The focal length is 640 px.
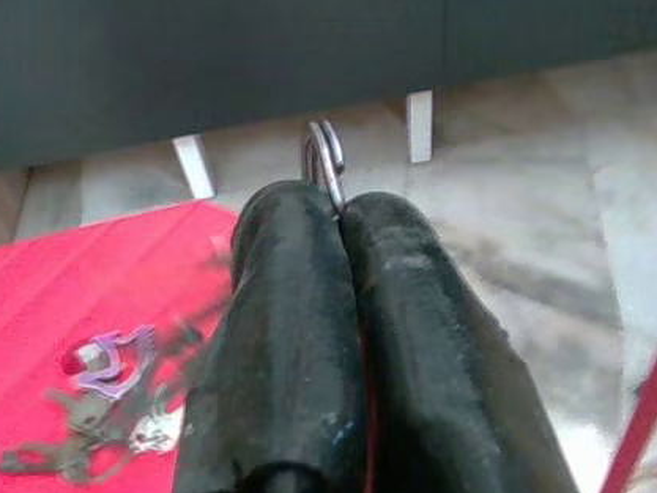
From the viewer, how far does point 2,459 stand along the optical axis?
1.209ft

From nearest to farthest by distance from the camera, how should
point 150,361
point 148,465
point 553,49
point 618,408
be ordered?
point 148,465 < point 150,361 < point 618,408 < point 553,49

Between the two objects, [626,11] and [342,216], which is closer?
[342,216]

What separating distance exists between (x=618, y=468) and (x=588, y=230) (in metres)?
0.649

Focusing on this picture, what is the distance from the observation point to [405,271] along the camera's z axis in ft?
0.224

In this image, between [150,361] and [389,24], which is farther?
[389,24]

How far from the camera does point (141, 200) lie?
117.2 centimetres

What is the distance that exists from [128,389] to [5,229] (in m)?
0.848

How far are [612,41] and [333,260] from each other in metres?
0.995

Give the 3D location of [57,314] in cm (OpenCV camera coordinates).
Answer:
(-19.2, 4.8, 44.4)

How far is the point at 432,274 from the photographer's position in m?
0.068

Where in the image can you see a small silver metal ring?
(322,151)

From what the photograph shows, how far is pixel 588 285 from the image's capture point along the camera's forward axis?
94.0cm

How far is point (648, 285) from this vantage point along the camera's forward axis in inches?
36.52

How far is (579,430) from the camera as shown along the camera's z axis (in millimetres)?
806

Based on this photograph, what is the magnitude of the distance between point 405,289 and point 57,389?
0.381 m

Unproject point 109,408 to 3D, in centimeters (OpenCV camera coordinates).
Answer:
(-13.1, 9.7, 37.6)

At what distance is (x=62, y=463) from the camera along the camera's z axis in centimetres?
35.9
